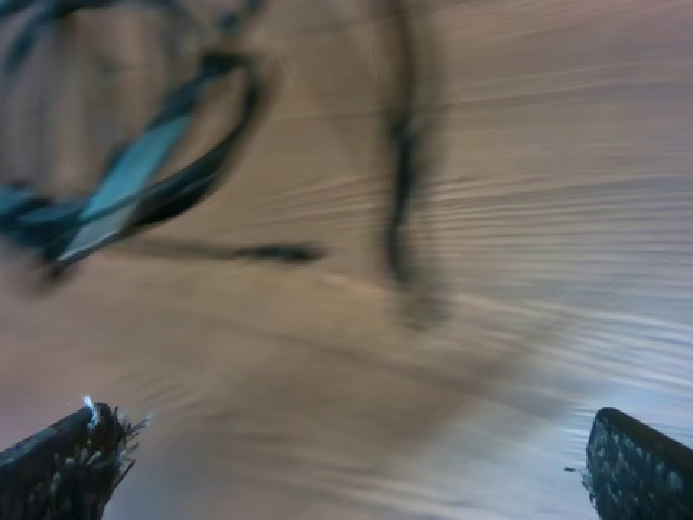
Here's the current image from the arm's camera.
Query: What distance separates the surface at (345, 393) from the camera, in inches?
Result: 17.2 in.
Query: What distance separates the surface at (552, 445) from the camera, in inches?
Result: 13.3 in.
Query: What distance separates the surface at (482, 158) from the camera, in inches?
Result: 18.3 in.
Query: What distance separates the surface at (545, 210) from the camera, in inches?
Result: 16.2 in.
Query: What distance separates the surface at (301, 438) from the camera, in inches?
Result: 17.3 in.
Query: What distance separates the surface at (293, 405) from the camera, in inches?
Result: 18.1 in.
